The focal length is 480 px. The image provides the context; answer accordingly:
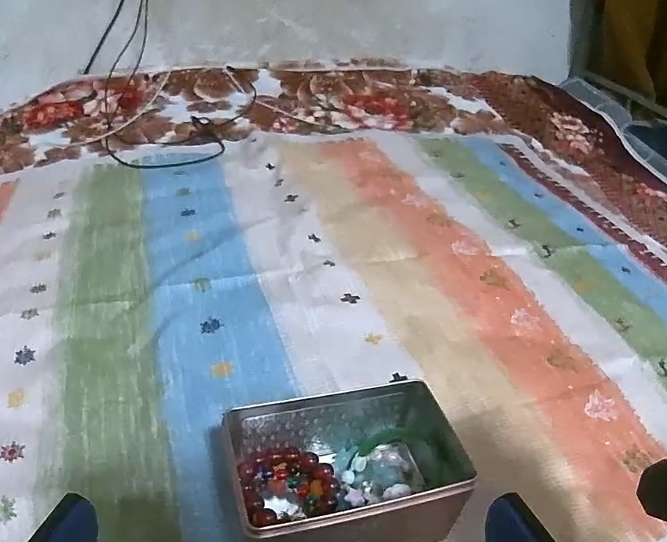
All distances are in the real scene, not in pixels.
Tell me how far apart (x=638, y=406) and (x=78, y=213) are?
0.721 metres

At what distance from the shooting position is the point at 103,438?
1.048 ft

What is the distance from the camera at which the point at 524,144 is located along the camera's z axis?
3.432 feet

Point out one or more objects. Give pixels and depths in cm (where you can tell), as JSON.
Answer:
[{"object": "striped cloth", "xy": [139, 335], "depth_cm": 42.3}, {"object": "red bead bracelet", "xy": [284, 484]}, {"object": "small metal tin", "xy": [349, 480], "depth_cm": 31.2}]

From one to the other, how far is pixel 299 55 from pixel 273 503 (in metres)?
1.038

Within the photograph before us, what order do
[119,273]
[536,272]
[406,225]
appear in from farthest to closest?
[406,225], [536,272], [119,273]

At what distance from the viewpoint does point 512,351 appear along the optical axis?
45.8 cm

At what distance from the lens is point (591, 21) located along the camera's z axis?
114.4cm

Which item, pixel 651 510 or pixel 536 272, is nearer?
pixel 651 510

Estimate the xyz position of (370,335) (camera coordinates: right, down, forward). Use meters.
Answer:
(0.035, 0.060, 0.451)

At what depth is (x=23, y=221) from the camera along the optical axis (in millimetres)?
580

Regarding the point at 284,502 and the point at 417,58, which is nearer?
the point at 284,502

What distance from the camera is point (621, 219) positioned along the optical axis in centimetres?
81.6

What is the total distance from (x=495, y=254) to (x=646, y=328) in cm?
22.4

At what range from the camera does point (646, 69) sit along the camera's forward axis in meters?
1.038

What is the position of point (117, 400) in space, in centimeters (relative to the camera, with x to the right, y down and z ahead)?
(-17.5, 10.1, 35.4)

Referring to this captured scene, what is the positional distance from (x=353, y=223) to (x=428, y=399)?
34.5 centimetres

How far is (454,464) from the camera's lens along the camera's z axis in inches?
10.97
